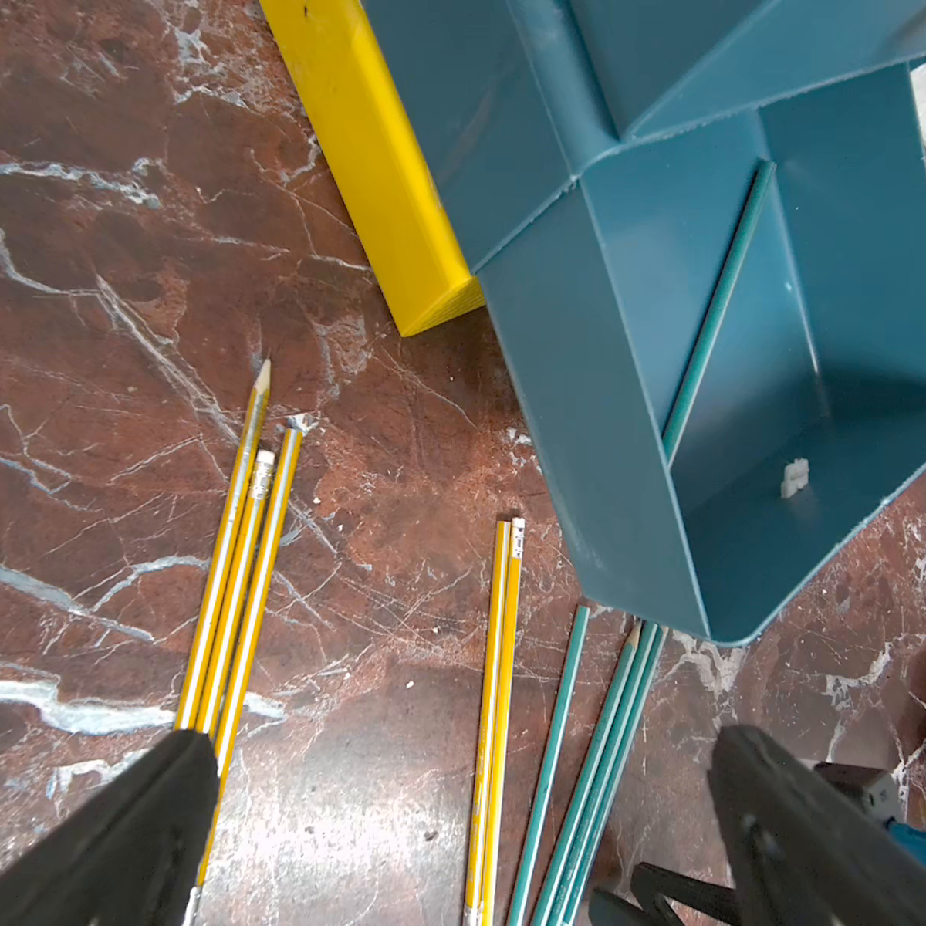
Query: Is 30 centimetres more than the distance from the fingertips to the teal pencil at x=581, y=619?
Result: Yep
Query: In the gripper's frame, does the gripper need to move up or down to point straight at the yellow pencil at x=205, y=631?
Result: For pointing at the yellow pencil at x=205, y=631, the required vertical shift in the gripper's own frame is down.
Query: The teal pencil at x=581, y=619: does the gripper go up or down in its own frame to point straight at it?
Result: For pointing at the teal pencil at x=581, y=619, the required vertical shift in gripper coordinates is down.
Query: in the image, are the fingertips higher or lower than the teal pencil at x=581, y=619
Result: In the image, the fingertips appear lower than the teal pencil at x=581, y=619.
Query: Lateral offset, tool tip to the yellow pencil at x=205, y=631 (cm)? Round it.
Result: Roughly 10 centimetres to the left for the yellow pencil at x=205, y=631.
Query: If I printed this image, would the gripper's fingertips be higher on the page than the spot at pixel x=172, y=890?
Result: Yep.
